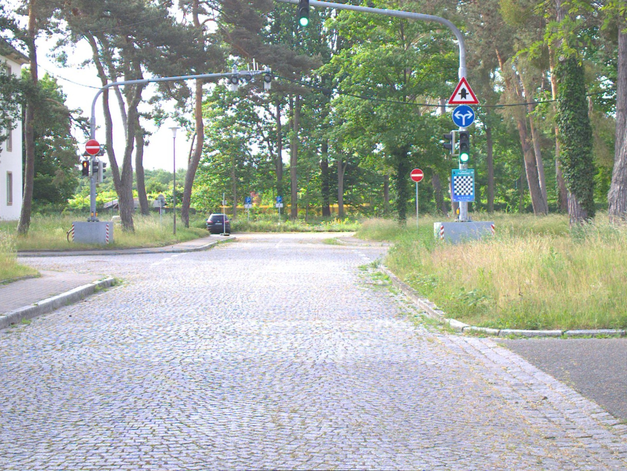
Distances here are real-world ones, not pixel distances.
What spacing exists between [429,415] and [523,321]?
7.24 metres

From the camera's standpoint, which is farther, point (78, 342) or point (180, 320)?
point (180, 320)

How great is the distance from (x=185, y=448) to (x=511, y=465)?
201 centimetres

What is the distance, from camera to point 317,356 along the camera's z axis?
13.5 metres

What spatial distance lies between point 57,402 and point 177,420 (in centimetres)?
142

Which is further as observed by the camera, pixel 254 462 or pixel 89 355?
pixel 89 355

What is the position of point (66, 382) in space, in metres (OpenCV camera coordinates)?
(-2.18, 1.28, 11.85)

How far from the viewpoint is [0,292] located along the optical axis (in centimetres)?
2334

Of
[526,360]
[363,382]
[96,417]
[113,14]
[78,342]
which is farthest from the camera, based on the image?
[113,14]

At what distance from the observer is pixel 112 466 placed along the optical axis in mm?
7816

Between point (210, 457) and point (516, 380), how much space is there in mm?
4839

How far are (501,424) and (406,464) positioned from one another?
1754 millimetres

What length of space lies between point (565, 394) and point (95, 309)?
11872 mm

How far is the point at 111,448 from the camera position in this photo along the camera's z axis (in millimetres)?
8444

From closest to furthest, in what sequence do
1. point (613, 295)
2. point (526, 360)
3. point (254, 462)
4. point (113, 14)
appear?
point (254, 462), point (526, 360), point (613, 295), point (113, 14)

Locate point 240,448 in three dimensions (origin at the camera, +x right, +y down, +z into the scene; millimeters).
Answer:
(-452, 1311, 8319)

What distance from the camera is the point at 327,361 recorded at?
13074 millimetres

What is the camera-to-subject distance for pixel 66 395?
11.0 metres

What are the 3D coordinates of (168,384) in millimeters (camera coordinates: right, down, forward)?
(-1244, 1265, 11502)

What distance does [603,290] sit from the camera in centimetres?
1737

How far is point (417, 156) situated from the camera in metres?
66.5

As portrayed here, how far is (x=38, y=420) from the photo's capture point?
948cm
